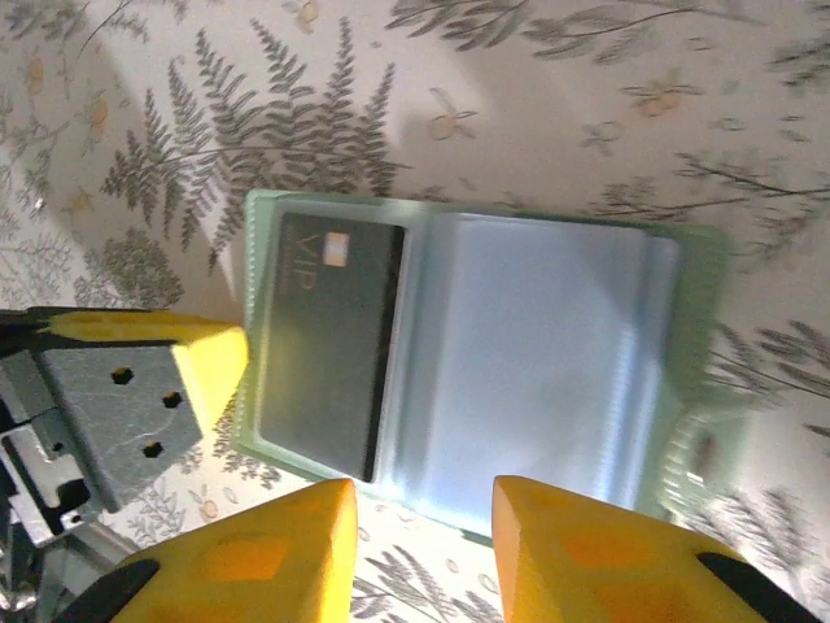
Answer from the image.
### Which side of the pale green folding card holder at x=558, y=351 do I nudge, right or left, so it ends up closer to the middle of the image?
right

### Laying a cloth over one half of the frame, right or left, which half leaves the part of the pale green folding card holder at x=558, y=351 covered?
right

